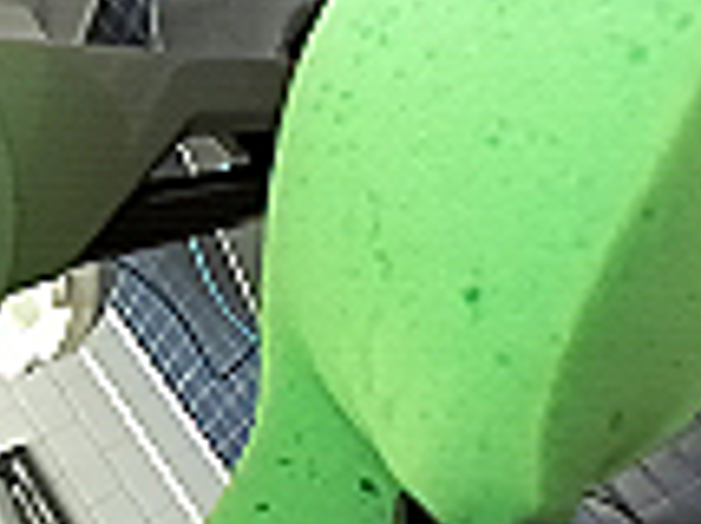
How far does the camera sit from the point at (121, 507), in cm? Approximately 114.7 cm
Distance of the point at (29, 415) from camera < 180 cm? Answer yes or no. Yes
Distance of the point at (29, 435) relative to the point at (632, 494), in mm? Approximately 1059 mm
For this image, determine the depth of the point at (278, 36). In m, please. Approximately 0.537 m
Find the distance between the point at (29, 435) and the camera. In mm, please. Approximately 1115 mm
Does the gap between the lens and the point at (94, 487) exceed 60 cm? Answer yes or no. Yes
